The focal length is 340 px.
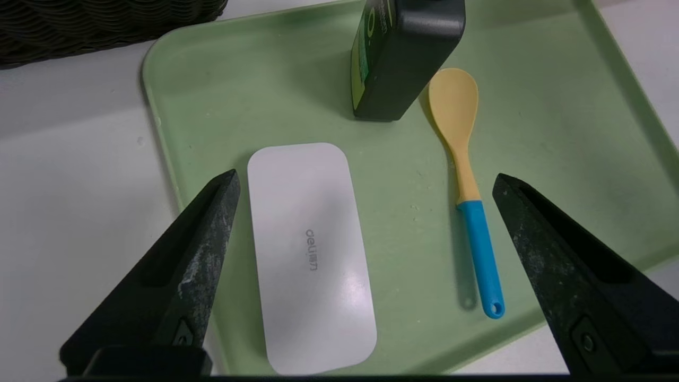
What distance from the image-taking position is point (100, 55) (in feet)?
0.758

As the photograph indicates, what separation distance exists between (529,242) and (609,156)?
9.89 inches

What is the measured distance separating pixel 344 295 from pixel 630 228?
0.797 feet

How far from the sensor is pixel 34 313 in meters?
0.188

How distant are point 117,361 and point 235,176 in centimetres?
7.1

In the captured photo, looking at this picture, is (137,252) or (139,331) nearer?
(139,331)

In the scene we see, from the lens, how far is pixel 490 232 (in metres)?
0.245

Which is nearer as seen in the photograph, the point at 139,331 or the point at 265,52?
the point at 139,331

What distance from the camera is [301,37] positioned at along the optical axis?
259 millimetres

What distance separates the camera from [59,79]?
22.3 centimetres

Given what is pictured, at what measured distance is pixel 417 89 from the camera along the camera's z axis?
0.678 ft

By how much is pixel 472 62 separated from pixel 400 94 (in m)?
0.112

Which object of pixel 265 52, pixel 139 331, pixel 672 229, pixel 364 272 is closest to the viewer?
pixel 139 331

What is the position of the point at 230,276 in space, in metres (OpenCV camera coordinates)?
(-0.066, 0.051, 0.208)

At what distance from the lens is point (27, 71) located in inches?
8.67

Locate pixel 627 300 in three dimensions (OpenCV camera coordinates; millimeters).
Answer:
(60, 22, 70)

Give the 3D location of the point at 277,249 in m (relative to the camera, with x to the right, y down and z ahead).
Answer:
(-0.033, 0.031, 0.186)

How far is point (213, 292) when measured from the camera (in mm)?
97

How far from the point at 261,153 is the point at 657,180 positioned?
1.060 feet

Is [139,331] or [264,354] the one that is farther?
[264,354]

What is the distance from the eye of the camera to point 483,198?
25.1 centimetres

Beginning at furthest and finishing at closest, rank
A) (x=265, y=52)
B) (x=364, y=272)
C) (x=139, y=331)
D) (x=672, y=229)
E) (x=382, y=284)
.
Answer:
1. (x=672, y=229)
2. (x=265, y=52)
3. (x=382, y=284)
4. (x=364, y=272)
5. (x=139, y=331)

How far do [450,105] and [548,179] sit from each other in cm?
9.7
